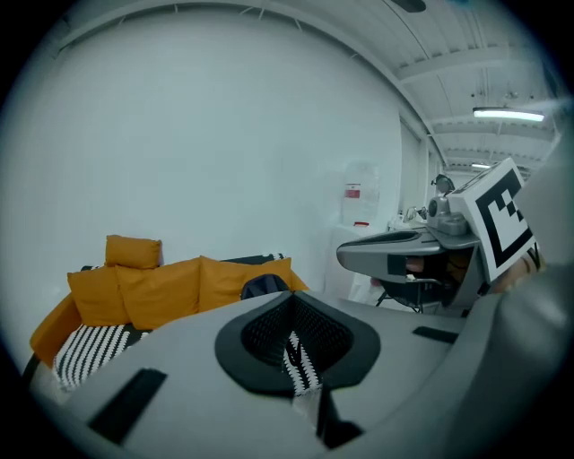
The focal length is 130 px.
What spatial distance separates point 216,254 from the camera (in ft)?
2.43

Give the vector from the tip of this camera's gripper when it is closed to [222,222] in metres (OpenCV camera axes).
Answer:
(-0.389, -0.080, 0.617)

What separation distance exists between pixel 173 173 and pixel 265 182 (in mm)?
524

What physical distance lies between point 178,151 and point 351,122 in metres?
1.30

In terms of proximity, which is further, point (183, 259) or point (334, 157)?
point (334, 157)

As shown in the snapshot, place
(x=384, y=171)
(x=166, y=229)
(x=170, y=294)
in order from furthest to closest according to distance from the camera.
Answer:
(x=384, y=171), (x=166, y=229), (x=170, y=294)

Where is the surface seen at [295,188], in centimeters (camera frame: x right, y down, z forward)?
(3.9, -25.6, 87.1)

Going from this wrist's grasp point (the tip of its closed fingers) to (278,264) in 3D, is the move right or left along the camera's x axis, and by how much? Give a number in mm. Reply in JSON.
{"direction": "left", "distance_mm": 72}

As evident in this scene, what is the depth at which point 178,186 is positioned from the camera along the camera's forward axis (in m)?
0.59

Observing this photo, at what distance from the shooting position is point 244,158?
70.2 cm

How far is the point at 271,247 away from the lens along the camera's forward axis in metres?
0.88

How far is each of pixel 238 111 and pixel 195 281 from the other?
3.127ft

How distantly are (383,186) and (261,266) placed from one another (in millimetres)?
1469

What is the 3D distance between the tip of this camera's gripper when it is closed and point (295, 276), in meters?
0.77

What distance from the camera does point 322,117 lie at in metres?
0.84

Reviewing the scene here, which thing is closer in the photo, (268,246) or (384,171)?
(268,246)

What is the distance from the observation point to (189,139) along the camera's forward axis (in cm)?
55.4

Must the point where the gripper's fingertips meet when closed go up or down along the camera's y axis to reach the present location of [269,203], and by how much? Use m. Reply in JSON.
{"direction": "up", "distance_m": 0.204}

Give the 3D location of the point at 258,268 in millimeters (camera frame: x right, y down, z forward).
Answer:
(-164, 220, 696)

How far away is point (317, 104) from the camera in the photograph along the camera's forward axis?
2.609ft

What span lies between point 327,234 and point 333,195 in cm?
30.7

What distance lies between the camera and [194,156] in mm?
589

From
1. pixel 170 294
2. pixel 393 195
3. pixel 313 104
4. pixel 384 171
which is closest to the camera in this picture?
pixel 170 294

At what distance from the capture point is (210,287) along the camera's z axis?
53.2cm

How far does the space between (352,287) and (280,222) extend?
0.68 metres

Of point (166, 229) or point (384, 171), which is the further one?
point (384, 171)

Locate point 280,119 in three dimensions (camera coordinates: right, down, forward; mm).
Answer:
(-59, -687, 727)
